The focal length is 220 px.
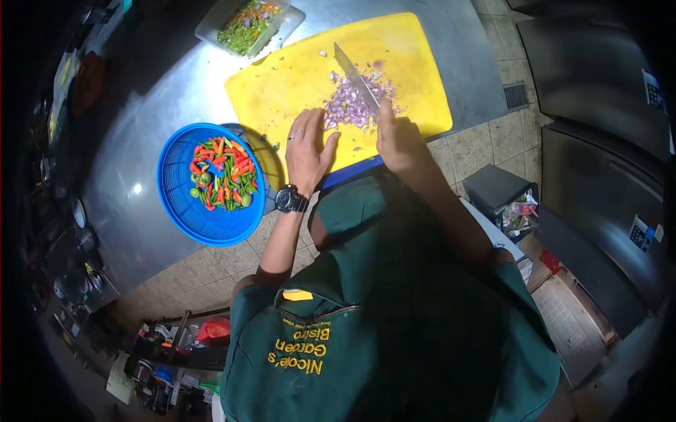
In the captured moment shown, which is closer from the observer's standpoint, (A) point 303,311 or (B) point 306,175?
(A) point 303,311

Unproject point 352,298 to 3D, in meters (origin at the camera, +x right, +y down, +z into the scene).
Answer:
(0.002, 0.095, 0.221)

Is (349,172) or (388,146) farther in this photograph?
(349,172)

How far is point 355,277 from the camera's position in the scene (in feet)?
0.80

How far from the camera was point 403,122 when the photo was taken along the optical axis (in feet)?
0.99

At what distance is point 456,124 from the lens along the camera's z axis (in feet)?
1.50

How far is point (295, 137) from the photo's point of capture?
1.247 feet

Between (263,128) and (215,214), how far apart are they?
9.73 inches

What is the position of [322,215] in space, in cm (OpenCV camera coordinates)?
(-5.9, 1.1, 46.3)

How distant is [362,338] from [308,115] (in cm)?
37.6

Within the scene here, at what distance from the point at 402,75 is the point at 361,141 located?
6.89 inches

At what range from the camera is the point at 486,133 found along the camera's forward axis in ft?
4.13

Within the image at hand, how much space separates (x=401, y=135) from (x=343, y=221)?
0.20 m

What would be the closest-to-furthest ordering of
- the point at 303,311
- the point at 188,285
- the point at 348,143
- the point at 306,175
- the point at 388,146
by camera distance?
the point at 303,311
the point at 388,146
the point at 306,175
the point at 348,143
the point at 188,285

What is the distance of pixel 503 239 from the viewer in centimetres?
95.7

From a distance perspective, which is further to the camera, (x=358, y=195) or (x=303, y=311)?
(x=358, y=195)

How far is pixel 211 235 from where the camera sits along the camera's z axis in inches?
16.91

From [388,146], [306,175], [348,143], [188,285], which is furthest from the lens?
[188,285]

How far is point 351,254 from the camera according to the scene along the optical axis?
28.1 cm

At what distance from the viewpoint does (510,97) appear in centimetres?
114.2

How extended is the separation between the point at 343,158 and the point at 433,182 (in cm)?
22.6

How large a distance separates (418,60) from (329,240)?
430 millimetres

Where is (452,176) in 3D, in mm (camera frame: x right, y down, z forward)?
(719, -242, 1395)
